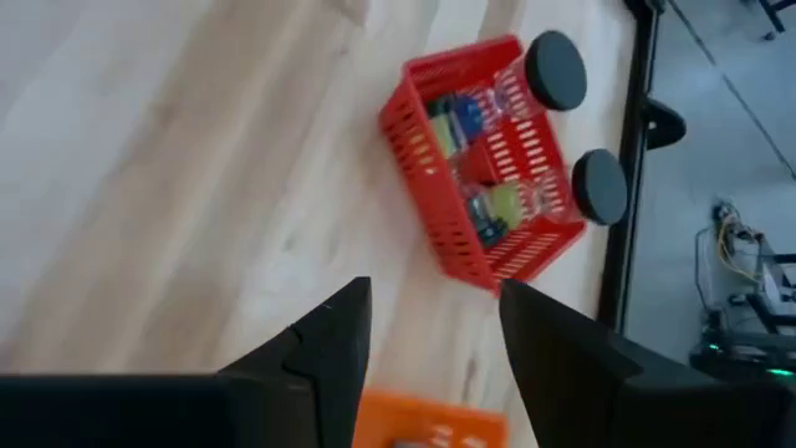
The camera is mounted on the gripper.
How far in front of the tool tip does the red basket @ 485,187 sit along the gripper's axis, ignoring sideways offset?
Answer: It's 7.6 inches.
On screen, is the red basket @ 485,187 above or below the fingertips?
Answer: In the camera image, the red basket @ 485,187 is above the fingertips.
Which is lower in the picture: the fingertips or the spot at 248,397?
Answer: In the picture, the spot at 248,397 appears lower than the fingertips.
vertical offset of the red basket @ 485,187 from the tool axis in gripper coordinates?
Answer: Move 0.9 inches down.
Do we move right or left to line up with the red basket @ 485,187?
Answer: I'm going with right.
